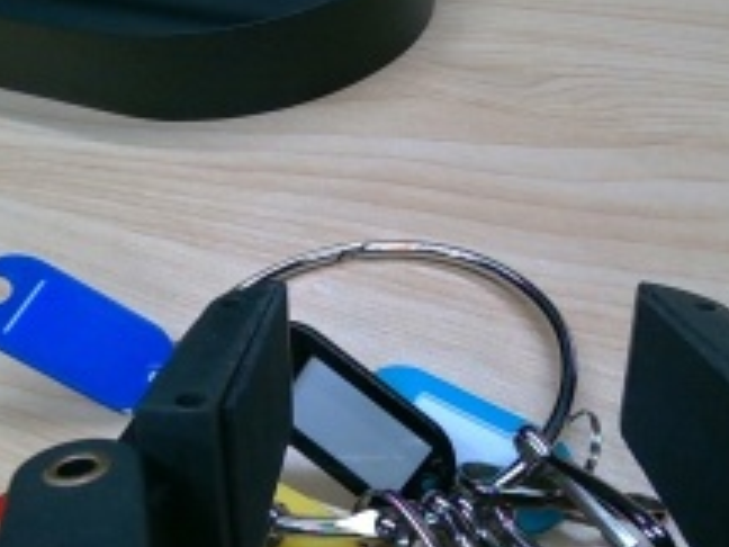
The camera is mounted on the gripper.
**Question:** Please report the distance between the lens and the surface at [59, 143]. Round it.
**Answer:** 24 centimetres

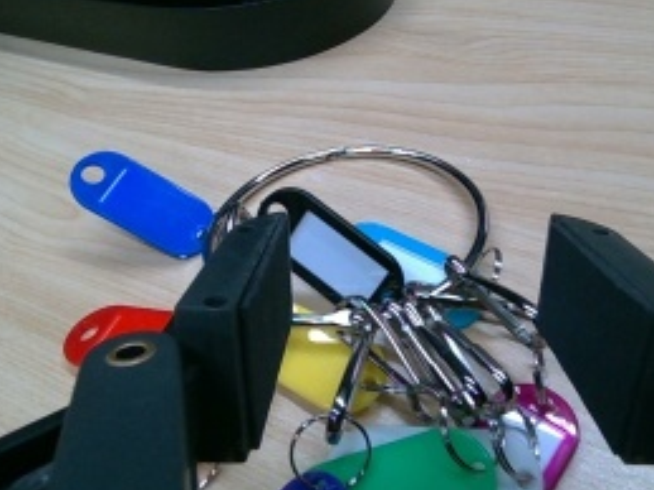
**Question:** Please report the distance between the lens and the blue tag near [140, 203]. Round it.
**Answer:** 17 centimetres

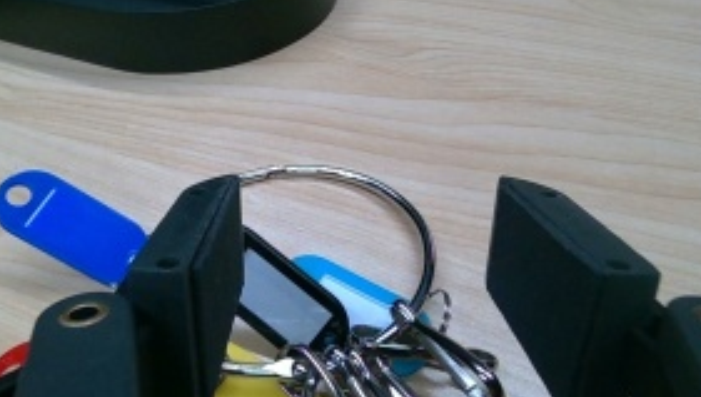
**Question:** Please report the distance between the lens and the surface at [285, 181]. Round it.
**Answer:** 19 centimetres

